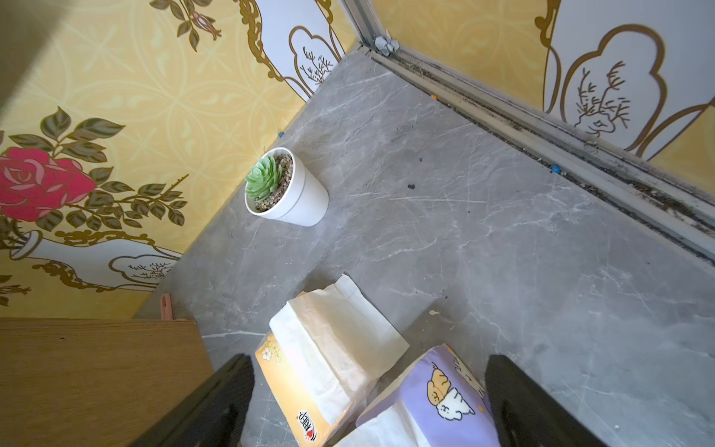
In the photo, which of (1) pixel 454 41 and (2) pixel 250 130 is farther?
(2) pixel 250 130

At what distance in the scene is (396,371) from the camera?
27.3cm

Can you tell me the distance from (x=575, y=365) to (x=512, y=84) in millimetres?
290

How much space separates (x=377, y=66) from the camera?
433 millimetres

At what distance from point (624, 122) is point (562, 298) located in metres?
0.17

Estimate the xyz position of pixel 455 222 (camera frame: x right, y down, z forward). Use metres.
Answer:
(0.104, -0.002, 0.289)

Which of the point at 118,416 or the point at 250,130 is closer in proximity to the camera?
the point at 118,416

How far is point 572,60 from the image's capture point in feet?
0.79

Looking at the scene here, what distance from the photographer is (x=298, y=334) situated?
0.903 ft

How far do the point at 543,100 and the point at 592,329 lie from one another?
232 mm

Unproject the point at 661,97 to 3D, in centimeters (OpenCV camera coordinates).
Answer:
(23.8, -9.6, 20.1)

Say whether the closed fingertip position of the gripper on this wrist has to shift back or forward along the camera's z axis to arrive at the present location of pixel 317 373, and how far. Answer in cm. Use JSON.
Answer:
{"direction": "forward", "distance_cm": 15.7}

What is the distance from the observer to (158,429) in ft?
0.21

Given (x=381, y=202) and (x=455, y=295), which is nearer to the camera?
(x=455, y=295)

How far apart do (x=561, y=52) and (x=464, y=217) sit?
0.17 metres

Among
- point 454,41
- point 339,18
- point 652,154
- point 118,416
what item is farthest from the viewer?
point 339,18

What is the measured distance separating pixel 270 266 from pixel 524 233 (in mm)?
357

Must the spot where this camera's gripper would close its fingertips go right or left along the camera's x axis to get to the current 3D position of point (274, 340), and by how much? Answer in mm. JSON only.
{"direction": "left", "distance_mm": 108}

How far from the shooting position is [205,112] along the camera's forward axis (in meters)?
0.44

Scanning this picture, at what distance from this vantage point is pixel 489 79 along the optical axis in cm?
33.4

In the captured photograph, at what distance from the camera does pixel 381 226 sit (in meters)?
0.33

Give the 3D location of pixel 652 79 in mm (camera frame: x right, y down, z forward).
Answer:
(227, -107, 198)

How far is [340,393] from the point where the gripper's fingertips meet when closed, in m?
0.17

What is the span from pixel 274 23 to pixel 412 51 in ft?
0.78

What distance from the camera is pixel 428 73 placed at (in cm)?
39.0

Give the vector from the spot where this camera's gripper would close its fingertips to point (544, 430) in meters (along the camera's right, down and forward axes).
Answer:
(0.046, 0.000, -0.030)

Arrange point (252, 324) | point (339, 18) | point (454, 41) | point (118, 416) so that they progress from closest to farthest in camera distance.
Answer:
point (118, 416) → point (454, 41) → point (252, 324) → point (339, 18)
